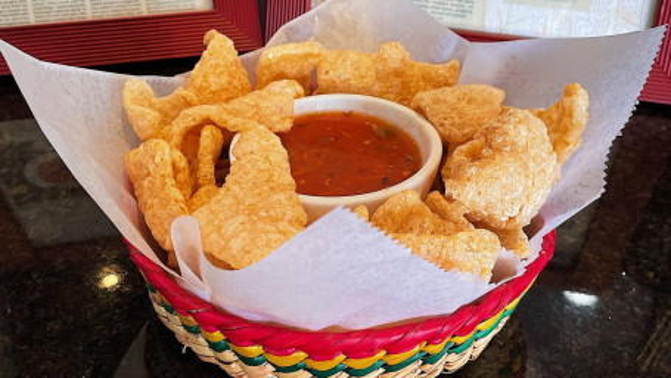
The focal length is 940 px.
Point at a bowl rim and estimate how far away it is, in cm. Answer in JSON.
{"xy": [387, 191], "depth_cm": 38.4}
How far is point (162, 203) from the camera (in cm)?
36.9
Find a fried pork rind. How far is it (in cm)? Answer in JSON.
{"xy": [382, 73], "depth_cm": 46.1}
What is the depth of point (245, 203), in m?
0.37
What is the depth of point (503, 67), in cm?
46.4
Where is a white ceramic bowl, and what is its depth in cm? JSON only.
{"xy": [394, 118], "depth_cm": 44.5}
